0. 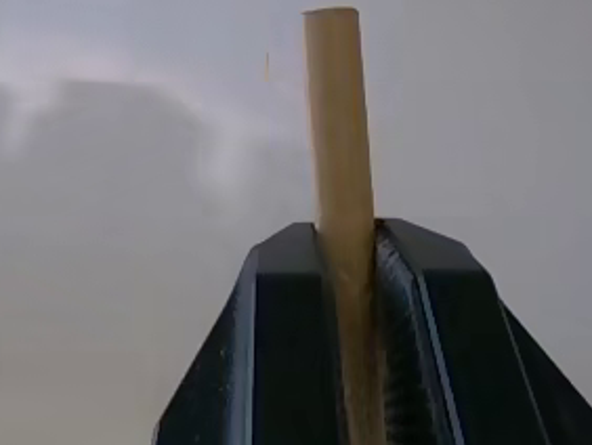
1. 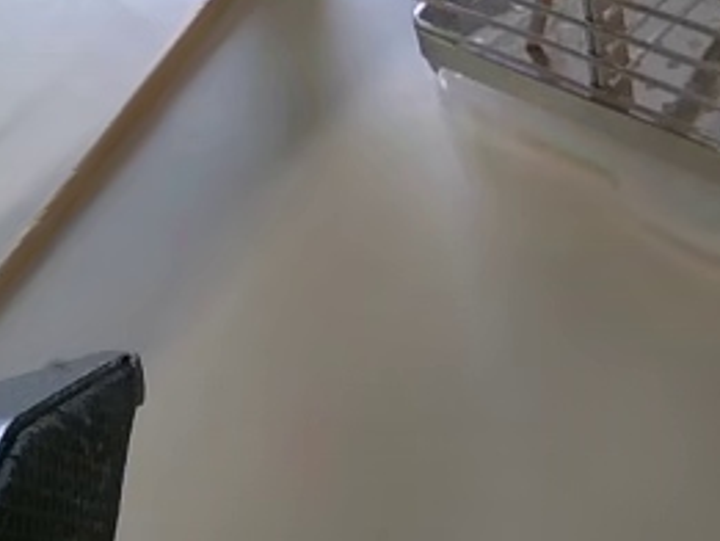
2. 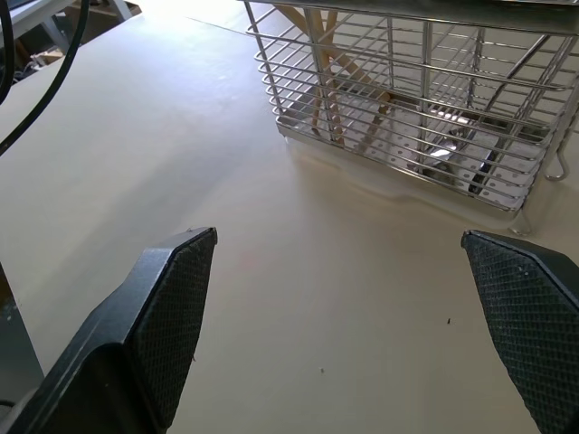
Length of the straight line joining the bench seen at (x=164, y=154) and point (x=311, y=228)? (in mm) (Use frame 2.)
199
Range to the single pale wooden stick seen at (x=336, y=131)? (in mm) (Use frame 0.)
98
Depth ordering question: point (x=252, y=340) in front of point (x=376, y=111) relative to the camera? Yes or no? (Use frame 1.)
yes
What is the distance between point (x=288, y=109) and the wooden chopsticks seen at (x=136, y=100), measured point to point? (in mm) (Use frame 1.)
53
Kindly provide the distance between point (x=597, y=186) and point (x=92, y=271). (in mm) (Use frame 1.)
145
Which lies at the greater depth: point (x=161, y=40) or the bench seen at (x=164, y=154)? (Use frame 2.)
point (x=161, y=40)
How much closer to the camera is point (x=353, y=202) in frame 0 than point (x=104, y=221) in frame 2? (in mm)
238
